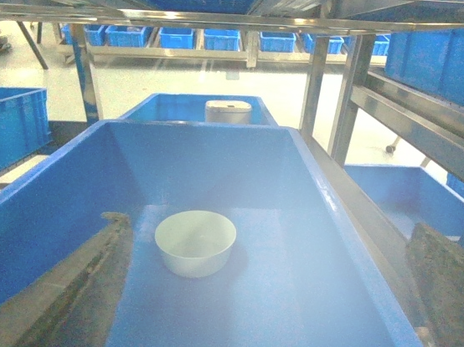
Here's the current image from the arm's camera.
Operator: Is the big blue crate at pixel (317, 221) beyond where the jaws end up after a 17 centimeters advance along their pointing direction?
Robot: Yes.
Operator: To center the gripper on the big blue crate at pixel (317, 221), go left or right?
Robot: Right.
